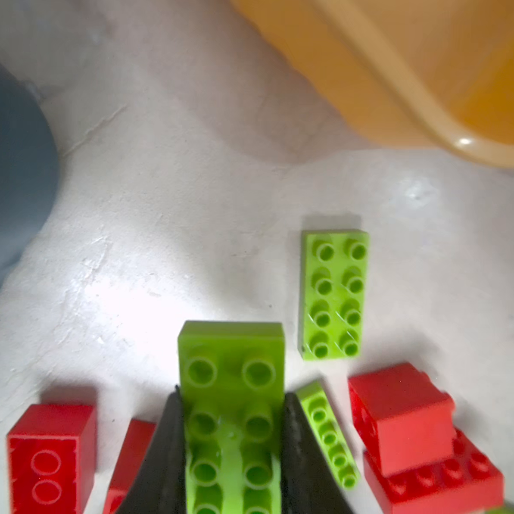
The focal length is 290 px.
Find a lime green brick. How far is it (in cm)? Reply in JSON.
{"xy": [313, 400], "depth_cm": 16.2}
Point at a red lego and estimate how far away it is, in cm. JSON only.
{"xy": [402, 412], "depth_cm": 14.5}
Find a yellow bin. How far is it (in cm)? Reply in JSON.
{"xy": [500, 58], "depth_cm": 13.8}
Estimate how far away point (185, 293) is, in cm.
15.1
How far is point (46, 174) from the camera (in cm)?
11.4
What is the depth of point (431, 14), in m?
0.137
